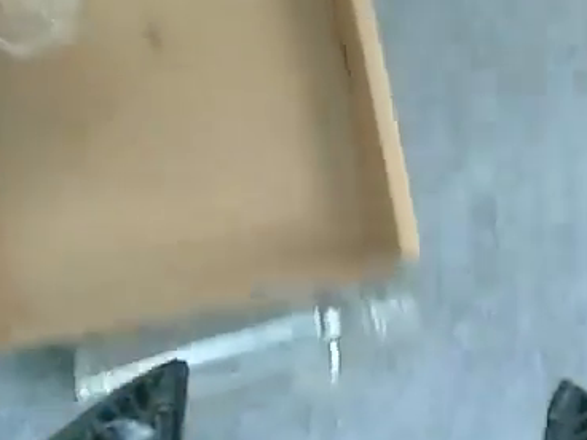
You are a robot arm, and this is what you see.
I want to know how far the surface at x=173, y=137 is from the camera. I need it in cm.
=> Looks like 25.5 centimetres.
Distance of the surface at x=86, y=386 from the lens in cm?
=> Looks like 26.2 centimetres.
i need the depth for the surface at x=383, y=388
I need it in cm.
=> It's 25.1 centimetres away.
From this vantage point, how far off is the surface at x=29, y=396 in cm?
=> Roughly 26.5 centimetres from the viewpoint.
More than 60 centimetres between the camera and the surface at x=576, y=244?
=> No.
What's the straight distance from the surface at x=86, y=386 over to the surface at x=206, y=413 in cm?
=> Close to 4.6 centimetres.
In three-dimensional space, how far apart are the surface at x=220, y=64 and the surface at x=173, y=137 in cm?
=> Roughly 3.1 centimetres.
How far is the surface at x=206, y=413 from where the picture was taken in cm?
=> The camera is 25.8 centimetres from the surface at x=206, y=413.
